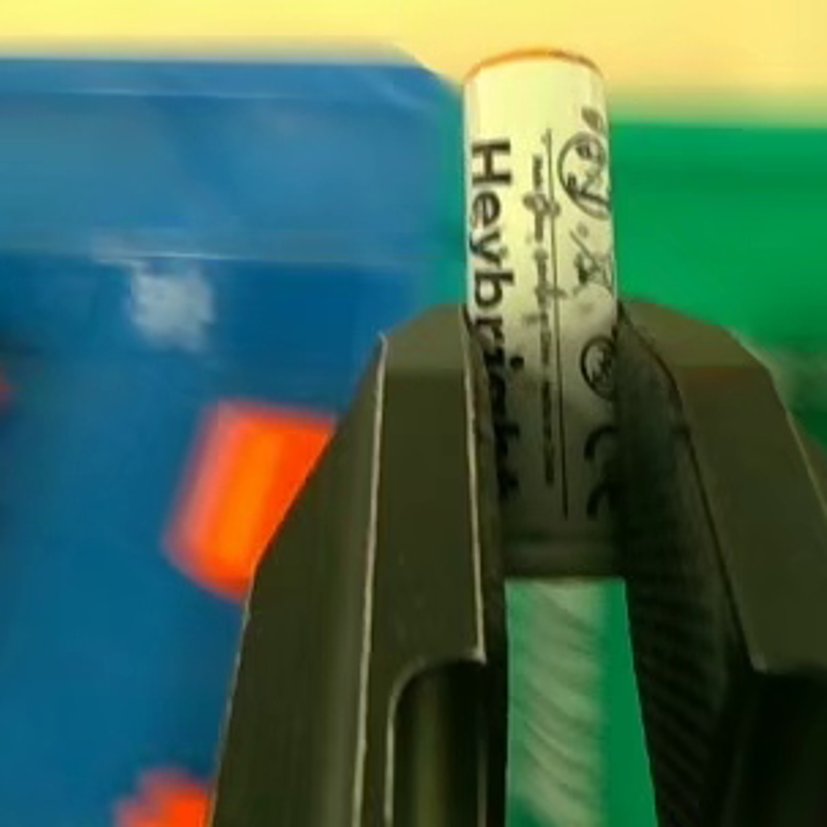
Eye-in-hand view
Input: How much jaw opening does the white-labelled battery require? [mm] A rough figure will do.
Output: 12 mm
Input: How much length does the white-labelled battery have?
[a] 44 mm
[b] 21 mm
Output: a
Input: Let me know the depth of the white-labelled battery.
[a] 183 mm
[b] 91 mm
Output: b
